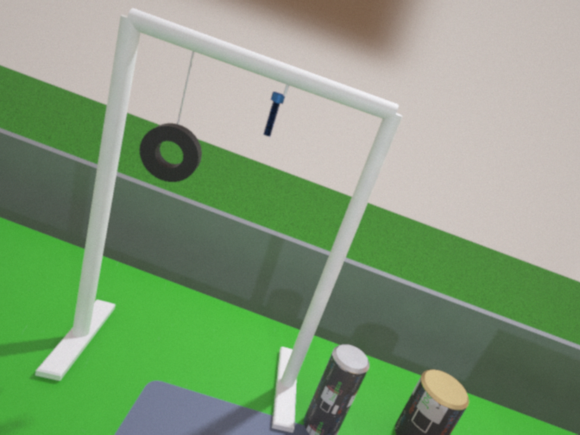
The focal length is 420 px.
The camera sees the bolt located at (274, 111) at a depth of 19.4 inches.
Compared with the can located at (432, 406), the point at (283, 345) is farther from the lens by 6.9 inches.
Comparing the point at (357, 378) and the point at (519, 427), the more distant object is the point at (519, 427).
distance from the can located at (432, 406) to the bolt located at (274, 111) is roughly 17.8 inches
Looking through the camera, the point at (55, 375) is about 21.8 inches away.
